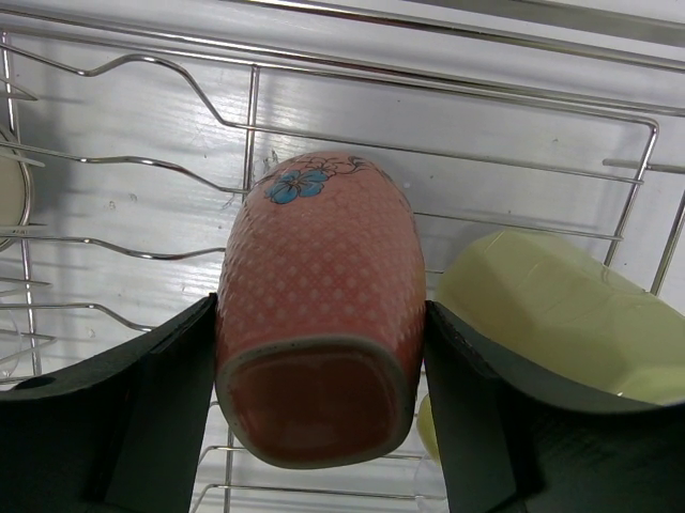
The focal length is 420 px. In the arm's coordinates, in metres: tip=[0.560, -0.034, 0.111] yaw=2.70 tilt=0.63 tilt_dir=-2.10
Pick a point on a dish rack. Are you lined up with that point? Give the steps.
Dish rack: at (194, 114)
Spot straight below the gripper: (324, 308)
Gap right in the image ≈ -0.066 m
Gap up in the image ≈ 0.073 m
Image right, in the arm's axes = (cos(yaw), sin(yaw)) = (cos(2.70), sin(2.70)) = (-0.904, 0.427)
Image up, in the arm's axes = (-sin(yaw), cos(yaw)) = (-0.427, -0.904)
Move = gap right × image right + gap up × image up = -0.066 × (-0.904, 0.427) + 0.073 × (-0.427, -0.904) = (0.028, -0.094) m
Target = tip + move = (0.560, -0.034) + (0.028, -0.094) = (0.588, -0.128) m
Distance to move = √(0.028² + (-0.094)²) = 0.098 m
Lined up (within 0.02 m)? 0.098 ≥ 0.02, so no
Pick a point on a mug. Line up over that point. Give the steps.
Mug: at (322, 288)
Spot straight below the gripper: (324, 308)
Gap right in the image ≈ -0.001 m
Gap up in the image ≈ 0.019 m
Image right, in the arm's axes = (cos(yaw), sin(yaw)) = (cos(2.70), sin(2.70)) = (-0.904, 0.427)
Image up, in the arm's axes = (-sin(yaw), cos(yaw)) = (-0.427, -0.904)
Move = gap right × image right + gap up × image up = -0.001 × (-0.904, 0.427) + 0.019 × (-0.427, -0.904) = (-0.007, -0.018) m
Target = tip + move = (0.560, -0.034) + (-0.007, -0.018) = (0.553, -0.052) m
Distance to move = √((-0.007)² + (-0.018)²) = 0.019 m
Lined up before the move (within 0.02 m)? 0.019 < 0.02, so yes
